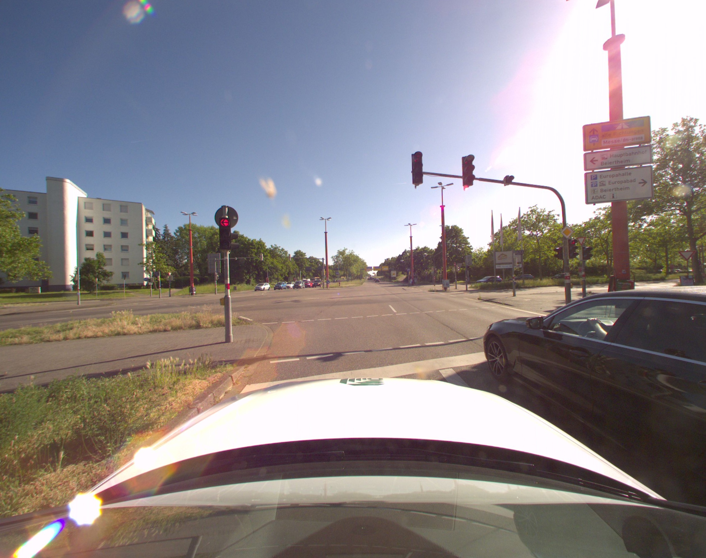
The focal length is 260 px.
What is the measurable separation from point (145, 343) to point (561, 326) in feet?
29.3

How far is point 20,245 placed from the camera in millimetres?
34606

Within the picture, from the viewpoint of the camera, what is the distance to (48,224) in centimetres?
4712

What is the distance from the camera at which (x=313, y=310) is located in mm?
13295

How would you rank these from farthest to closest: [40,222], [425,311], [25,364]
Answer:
[40,222] → [425,311] → [25,364]

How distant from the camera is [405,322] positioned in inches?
375

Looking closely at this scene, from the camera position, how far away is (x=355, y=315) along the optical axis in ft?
38.1

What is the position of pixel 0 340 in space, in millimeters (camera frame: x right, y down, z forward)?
(-10412, 1812, 7692)

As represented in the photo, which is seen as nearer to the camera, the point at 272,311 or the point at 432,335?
the point at 432,335

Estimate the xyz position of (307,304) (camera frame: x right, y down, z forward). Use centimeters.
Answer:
(-325, 170, 1692)

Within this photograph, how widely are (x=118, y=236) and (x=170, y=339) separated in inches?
2605

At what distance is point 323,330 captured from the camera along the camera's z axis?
8.27m

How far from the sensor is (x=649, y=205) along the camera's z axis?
74.1ft

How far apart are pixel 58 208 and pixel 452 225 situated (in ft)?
264

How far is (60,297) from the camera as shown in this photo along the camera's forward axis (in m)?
40.7

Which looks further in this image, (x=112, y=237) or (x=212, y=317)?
(x=112, y=237)

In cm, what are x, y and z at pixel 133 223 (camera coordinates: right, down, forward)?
(-4786, -1138, 5625)

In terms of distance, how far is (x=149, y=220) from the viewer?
60.3 m

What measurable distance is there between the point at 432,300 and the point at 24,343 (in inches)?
710

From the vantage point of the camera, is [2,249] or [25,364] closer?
[25,364]

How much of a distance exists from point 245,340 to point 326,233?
140ft

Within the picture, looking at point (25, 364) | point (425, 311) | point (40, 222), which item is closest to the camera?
point (25, 364)

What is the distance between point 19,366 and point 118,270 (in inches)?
2585
